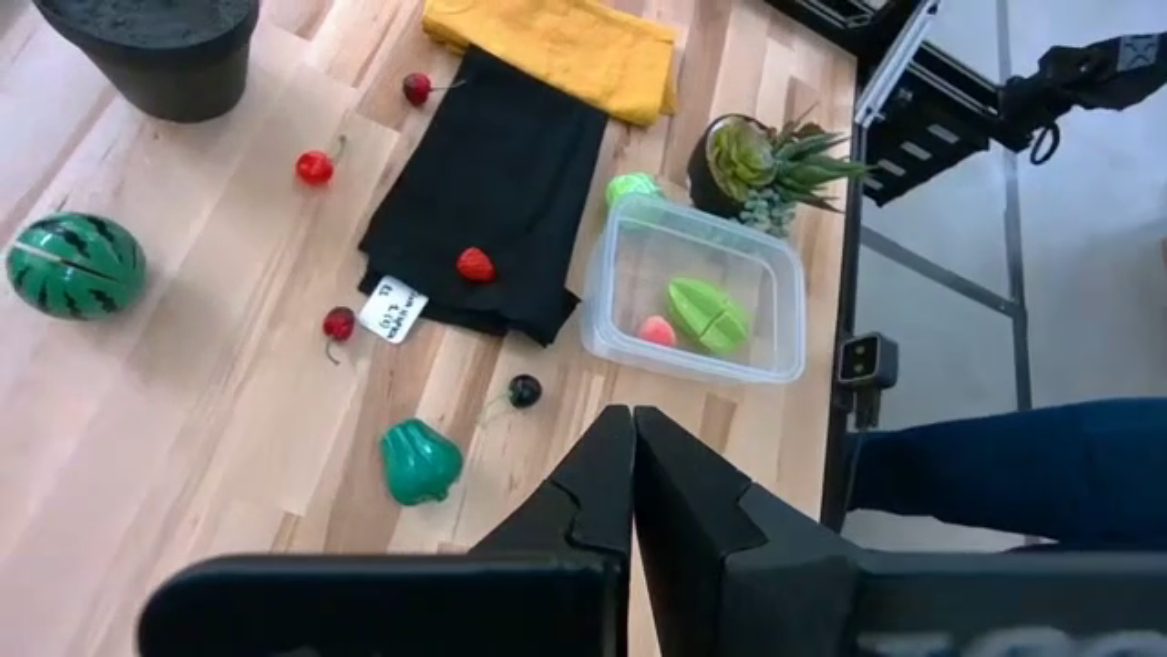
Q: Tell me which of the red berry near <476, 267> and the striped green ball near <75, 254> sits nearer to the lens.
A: the striped green ball
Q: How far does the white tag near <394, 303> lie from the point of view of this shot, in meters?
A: approximately 0.435 meters
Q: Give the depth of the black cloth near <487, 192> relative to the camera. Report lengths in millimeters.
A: approximately 486 millimeters
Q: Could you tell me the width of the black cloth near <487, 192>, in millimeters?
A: approximately 147 millimeters
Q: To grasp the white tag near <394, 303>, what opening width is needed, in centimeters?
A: approximately 3.5 centimeters
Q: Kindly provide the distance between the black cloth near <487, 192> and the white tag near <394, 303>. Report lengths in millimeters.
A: approximately 122 millimeters
